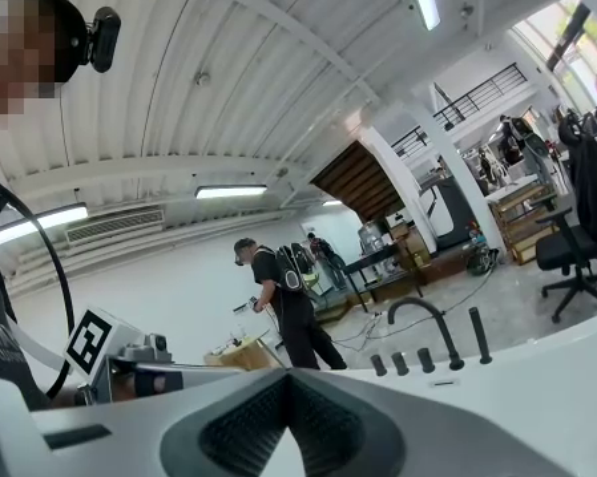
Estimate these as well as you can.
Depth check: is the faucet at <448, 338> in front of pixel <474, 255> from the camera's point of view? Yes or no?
Yes.
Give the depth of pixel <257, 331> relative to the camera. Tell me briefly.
Around 10.4 ft.
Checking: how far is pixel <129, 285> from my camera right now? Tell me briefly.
Roughly 7.4 ft from the viewpoint.
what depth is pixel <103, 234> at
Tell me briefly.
Looks like 5.8 ft.
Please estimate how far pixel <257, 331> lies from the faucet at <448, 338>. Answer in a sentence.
It comes to 10.5 ft.
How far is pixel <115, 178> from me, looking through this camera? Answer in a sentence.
The depth is 4.6 ft.
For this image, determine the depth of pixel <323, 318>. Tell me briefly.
Roughly 11.6 ft.
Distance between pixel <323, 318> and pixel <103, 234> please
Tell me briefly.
Estimated: 11.8 ft.
